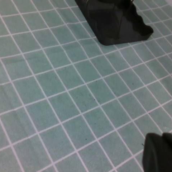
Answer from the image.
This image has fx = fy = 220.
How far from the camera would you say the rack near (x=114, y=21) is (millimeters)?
533
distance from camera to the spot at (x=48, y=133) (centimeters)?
32.3
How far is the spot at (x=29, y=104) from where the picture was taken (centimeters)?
33.9
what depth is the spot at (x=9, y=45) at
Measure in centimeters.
38.8
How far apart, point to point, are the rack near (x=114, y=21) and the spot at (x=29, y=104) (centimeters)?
31.0
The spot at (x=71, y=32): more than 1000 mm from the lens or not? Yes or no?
No.
